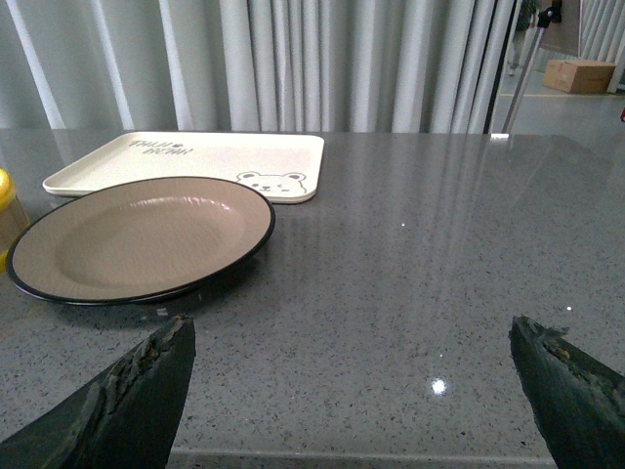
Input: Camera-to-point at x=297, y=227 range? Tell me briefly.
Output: 0.455 meters, roughly.
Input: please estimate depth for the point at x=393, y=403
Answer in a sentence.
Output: It's 0.249 meters away.
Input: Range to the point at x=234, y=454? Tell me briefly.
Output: Depth: 0.221 meters.
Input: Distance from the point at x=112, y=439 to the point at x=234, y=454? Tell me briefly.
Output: 0.179 meters or so.
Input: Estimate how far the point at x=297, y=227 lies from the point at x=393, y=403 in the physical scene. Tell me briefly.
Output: About 0.248 meters.
